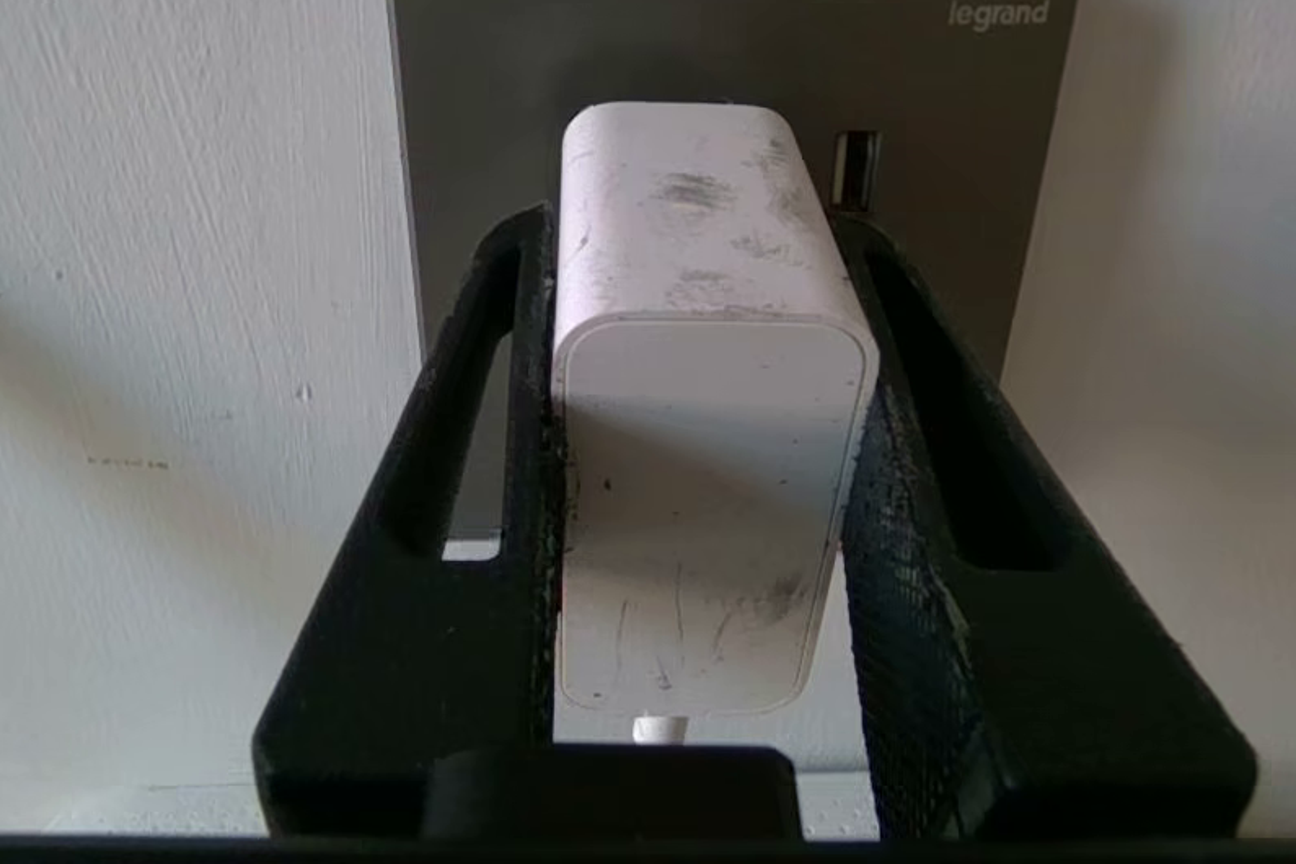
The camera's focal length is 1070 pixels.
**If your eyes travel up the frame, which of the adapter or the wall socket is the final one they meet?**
the wall socket

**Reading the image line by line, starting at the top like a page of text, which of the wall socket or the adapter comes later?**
the adapter

